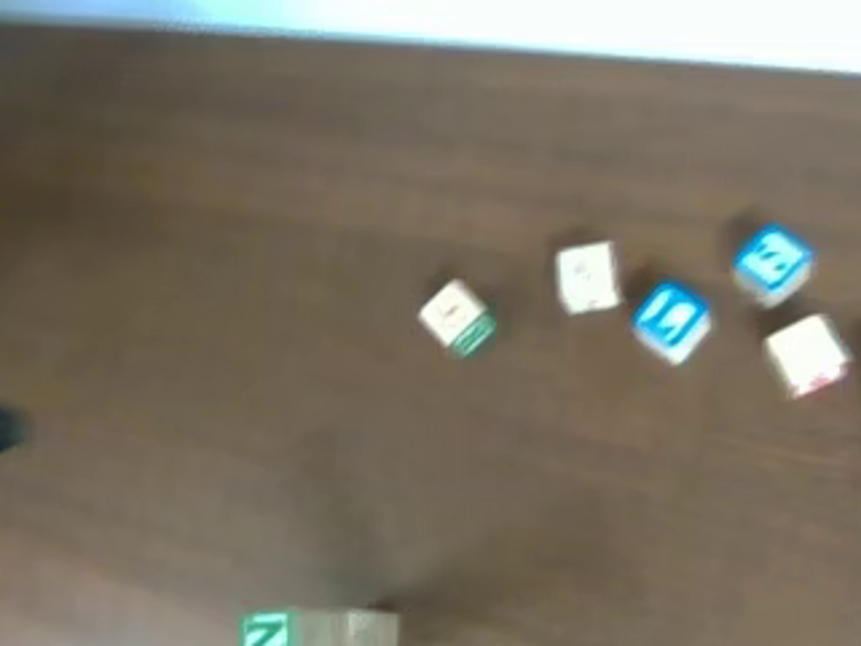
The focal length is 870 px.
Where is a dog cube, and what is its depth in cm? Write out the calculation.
Pixel: (773, 261)
Edges: (748, 292), (797, 242)
Size in pixels = √((797 - 748)² + (292 - 242)²) = 70 px
Actual size ≈ 3.7 cm
Depth = focal length × actual size / size in pixels = 870 × 3.7 / 70 = 46.0 cm
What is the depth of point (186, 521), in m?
0.583
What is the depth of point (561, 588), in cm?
49.6
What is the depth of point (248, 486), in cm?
57.7
